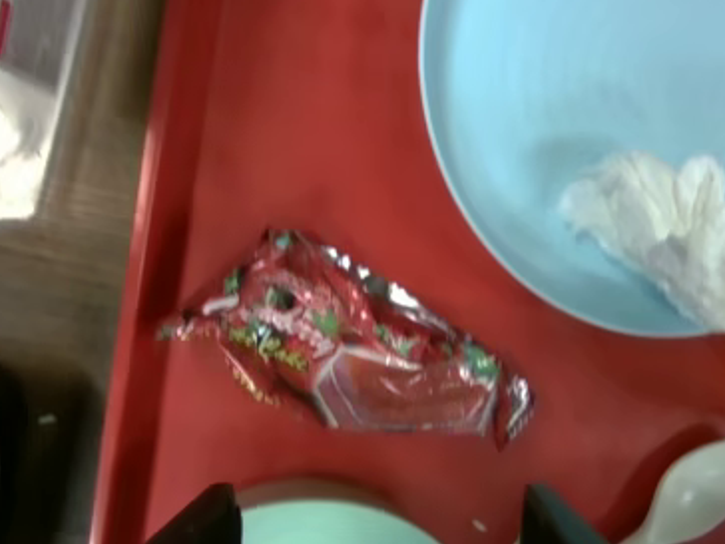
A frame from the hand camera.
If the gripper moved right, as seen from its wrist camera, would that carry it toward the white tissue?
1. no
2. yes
2.
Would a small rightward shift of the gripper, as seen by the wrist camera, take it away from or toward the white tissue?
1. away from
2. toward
2.
